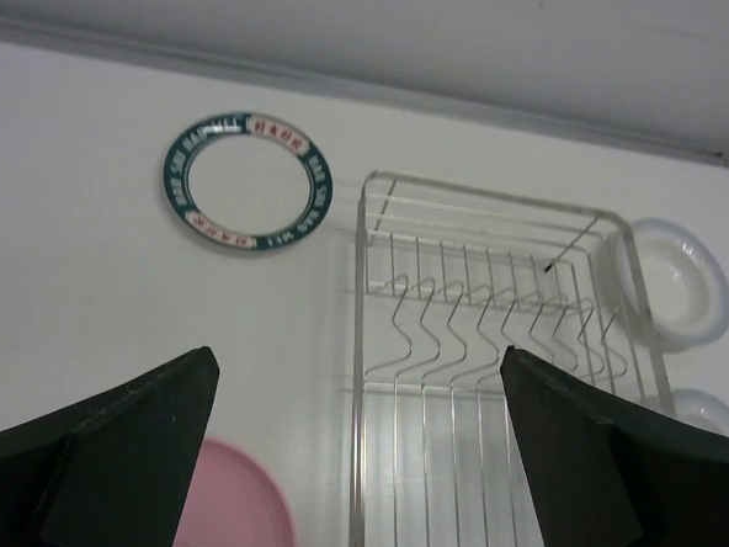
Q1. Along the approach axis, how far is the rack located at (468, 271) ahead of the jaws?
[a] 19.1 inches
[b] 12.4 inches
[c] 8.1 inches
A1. b

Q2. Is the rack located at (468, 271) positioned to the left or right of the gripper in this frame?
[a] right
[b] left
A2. a

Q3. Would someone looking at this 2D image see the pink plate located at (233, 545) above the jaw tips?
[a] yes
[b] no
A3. b

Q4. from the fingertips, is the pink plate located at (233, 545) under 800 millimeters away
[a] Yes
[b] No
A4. a

